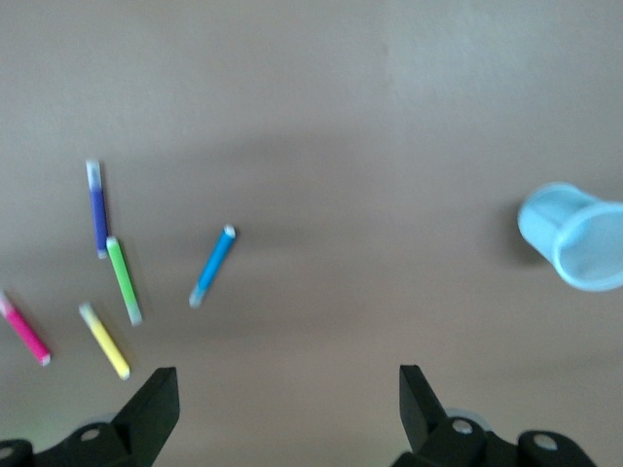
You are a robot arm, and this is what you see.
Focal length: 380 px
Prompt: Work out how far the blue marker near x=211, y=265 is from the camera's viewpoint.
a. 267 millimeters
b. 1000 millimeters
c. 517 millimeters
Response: c

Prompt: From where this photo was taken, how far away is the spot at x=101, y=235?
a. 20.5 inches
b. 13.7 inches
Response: a

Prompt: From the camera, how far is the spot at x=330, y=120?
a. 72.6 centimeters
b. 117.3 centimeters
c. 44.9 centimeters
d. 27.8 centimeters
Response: c

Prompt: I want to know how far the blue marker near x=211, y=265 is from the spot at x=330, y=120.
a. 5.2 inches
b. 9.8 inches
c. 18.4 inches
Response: b

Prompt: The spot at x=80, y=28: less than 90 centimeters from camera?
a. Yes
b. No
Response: a

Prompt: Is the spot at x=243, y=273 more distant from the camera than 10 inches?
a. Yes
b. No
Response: a

